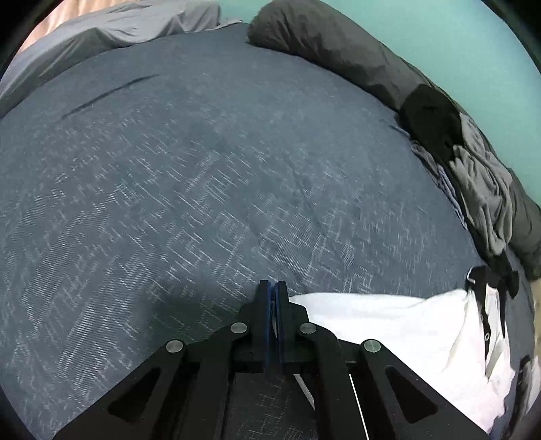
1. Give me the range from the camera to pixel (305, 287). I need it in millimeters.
129 mm
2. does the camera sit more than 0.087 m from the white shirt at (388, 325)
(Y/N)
Y
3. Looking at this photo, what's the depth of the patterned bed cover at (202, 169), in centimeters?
15.4 cm
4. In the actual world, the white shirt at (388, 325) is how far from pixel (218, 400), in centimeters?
13.4 cm
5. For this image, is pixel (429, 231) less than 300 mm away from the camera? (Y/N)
Y
